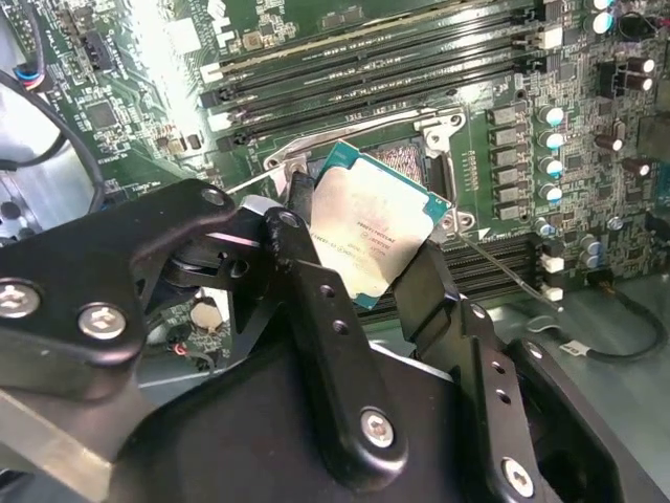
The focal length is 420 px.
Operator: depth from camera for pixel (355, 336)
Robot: ~7.9 cm
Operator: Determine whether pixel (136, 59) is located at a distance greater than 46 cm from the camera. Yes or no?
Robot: no
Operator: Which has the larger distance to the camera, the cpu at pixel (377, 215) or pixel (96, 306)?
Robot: the cpu at pixel (377, 215)
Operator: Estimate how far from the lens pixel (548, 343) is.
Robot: ~23.0 cm
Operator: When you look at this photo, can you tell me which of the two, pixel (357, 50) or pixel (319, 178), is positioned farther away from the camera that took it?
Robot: pixel (357, 50)
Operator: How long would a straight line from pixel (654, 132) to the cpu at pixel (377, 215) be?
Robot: ~15.9 cm
